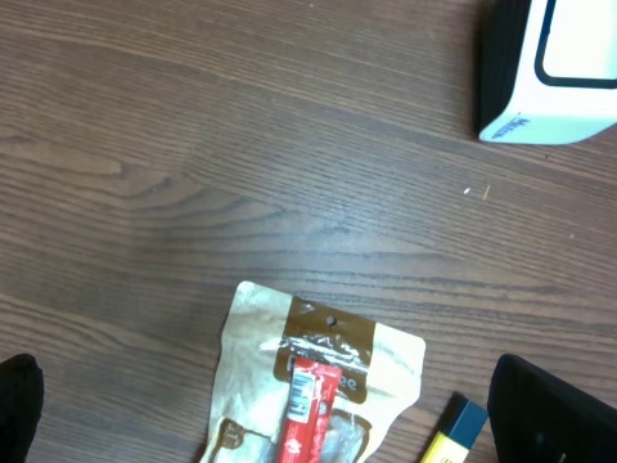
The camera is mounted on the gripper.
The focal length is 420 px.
For the TCP to aim directly at the yellow highlighter near (454, 441), the required in-plane correction is 147 mm right and 208 mm down.
Depth-wise, along the approach, the packet near (282, 328) lies in front of the fingers by 181 mm.
The packet near (282, 328) is positioned to the gripper's right.
Only counting the approach direction, the yellow highlighter near (454, 441) is forward of the fingertip plane by 142 mm.
